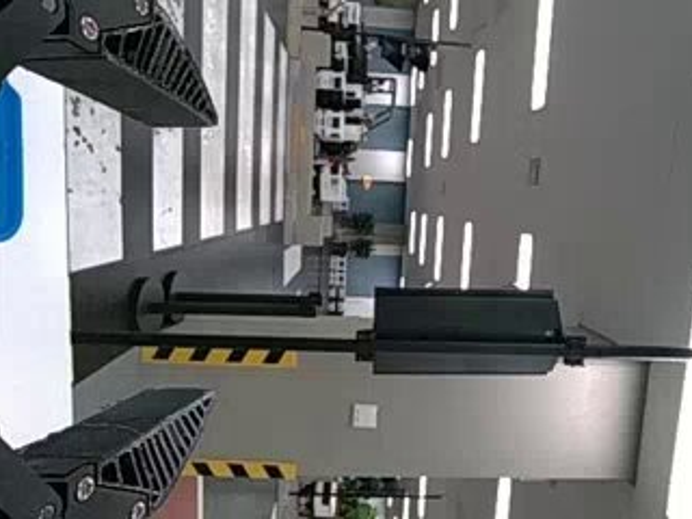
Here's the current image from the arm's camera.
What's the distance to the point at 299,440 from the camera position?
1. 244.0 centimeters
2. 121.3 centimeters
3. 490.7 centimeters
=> 1
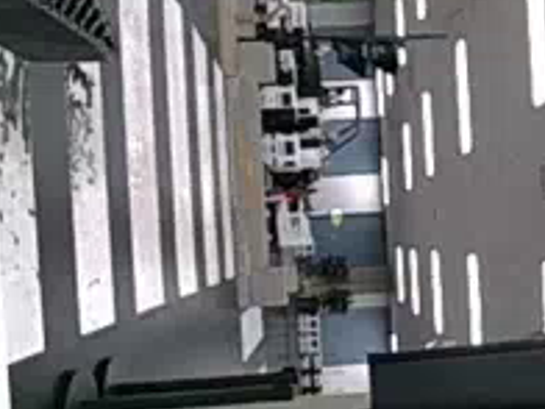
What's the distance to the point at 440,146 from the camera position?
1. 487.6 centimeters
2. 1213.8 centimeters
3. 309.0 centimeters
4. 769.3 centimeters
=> 4
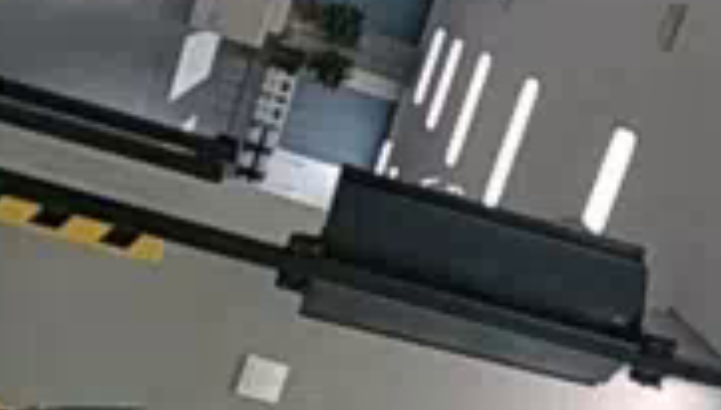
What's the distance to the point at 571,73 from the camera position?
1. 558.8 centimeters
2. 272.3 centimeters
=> 1
